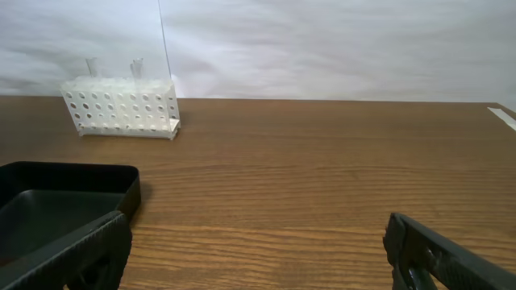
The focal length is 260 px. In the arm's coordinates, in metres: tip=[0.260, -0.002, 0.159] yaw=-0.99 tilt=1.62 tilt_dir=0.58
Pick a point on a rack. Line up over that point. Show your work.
Rack: at (121, 109)
Where the gripper would land: below the image
Gap right in the image ≈ -0.253 m
Gap up in the image ≈ 0.329 m
Image right, in the arm's axes = (cos(yaw), sin(yaw)) = (cos(-0.99), sin(-0.99)) = (0.549, -0.836)
Image up, in the arm's axes = (-sin(yaw), cos(yaw)) = (0.836, 0.549)
Move = gap right × image right + gap up × image up = -0.253 × (0.549, -0.836) + 0.329 × (0.836, 0.549) = (0.136, 0.392) m
New position = tip + move = (0.260, -0.002) + (0.136, 0.392) = (0.396, 0.390) m
Length of the move = √(0.136² + 0.392²) = 0.415 m
Lined up before moving (within 0.02 m)? 0.415 ≥ 0.02, so no
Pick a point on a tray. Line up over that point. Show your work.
Tray: at (56, 200)
Where the gripper would land: below the image
Gap right in the image ≈ -0.272 m
Gap up in the image ≈ 0.165 m
Image right, in the arm's axes = (cos(yaw), sin(yaw)) = (cos(-0.99), sin(-0.99)) = (0.549, -0.836)
Image up, in the arm's axes = (-sin(yaw), cos(yaw)) = (0.836, 0.549)
Move = gap right × image right + gap up × image up = -0.272 × (0.549, -0.836) + 0.165 × (0.836, 0.549) = (-0.011, 0.318) m
New position = tip + move = (0.260, -0.002) + (-0.011, 0.318) = (0.249, 0.316) m
Length of the move = √((-0.011)² + 0.318²) = 0.318 m
Lined up before moving (within 0.02 m)? 0.318 ≥ 0.02, so no
